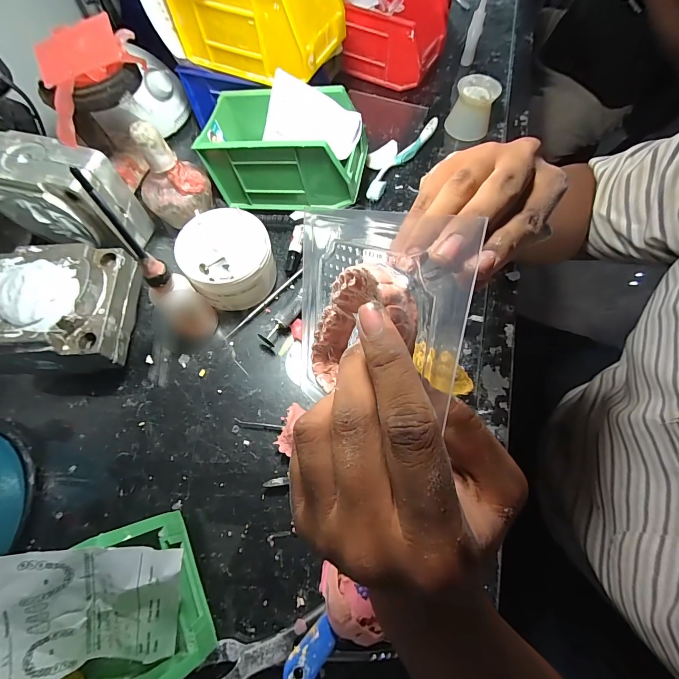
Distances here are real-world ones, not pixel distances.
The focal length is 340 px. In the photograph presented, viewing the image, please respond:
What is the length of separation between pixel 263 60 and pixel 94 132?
0.22 meters

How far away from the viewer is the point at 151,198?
1.246 ft

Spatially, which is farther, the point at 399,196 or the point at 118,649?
the point at 399,196

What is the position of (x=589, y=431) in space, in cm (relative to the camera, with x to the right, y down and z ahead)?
(26.4, 9.7, 36.1)

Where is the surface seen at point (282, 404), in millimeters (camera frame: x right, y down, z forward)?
(-57, 65, 341)

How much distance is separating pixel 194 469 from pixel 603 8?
49.36 inches

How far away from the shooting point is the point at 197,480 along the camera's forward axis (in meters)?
0.31

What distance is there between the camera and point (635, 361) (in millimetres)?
306

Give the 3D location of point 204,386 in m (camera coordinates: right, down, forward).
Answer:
(-0.137, 0.048, 0.348)

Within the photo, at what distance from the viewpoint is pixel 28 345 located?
28.4cm

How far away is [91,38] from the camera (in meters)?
0.31

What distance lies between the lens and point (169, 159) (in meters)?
0.35

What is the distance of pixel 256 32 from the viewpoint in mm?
357

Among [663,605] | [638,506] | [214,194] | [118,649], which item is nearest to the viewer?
[663,605]

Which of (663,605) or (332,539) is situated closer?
(332,539)

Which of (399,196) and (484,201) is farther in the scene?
(399,196)

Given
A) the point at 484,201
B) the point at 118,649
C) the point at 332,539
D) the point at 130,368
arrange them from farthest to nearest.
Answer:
the point at 130,368, the point at 118,649, the point at 484,201, the point at 332,539

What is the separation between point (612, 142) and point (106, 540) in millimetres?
1337

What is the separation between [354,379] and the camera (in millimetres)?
144

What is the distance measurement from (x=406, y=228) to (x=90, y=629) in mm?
341

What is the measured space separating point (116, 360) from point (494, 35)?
0.77m

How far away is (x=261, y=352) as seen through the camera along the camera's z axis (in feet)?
1.19

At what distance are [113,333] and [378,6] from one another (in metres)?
0.60
